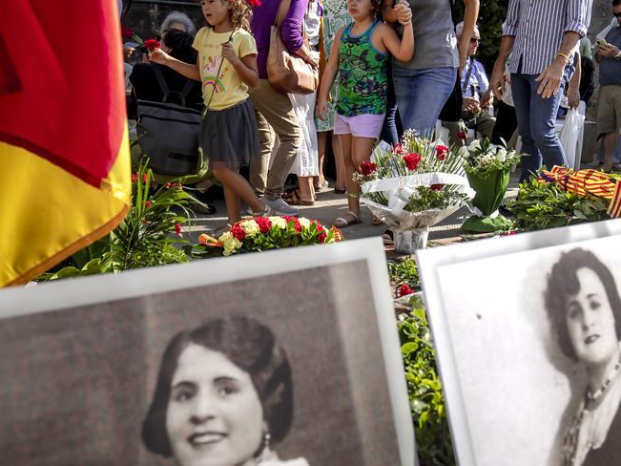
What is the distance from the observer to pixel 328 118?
6110 mm

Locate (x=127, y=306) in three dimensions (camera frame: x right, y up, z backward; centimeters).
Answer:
(-25, -10, -112)

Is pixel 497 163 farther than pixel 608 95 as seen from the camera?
No

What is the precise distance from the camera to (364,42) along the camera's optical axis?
474cm

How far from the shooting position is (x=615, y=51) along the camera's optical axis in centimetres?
676

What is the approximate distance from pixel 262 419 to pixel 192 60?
14.8ft

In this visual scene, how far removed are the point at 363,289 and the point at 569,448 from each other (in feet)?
1.71

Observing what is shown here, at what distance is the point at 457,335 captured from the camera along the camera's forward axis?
53.7 inches

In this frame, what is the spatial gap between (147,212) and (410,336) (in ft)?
4.93

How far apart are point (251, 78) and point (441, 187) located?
1.40 metres

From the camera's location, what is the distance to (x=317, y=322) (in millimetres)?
1258

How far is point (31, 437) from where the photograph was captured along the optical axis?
103 centimetres

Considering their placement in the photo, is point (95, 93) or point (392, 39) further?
point (392, 39)

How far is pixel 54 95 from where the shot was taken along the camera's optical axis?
1641 mm

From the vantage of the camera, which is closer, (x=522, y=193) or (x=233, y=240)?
(x=233, y=240)

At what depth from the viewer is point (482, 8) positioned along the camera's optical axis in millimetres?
8722

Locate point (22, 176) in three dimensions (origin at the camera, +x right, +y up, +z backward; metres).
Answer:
(-0.57, 0.11, -1.63)

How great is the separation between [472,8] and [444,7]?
18 cm

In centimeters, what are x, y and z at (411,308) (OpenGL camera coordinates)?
(37, -28, -290)

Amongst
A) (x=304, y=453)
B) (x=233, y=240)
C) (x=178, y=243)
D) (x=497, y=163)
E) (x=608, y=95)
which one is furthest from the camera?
(x=608, y=95)

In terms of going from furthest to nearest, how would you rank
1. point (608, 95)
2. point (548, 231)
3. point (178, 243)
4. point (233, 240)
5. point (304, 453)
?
point (608, 95) > point (178, 243) > point (233, 240) > point (548, 231) > point (304, 453)

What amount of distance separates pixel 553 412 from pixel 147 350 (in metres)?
0.78

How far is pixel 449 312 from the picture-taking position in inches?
53.7
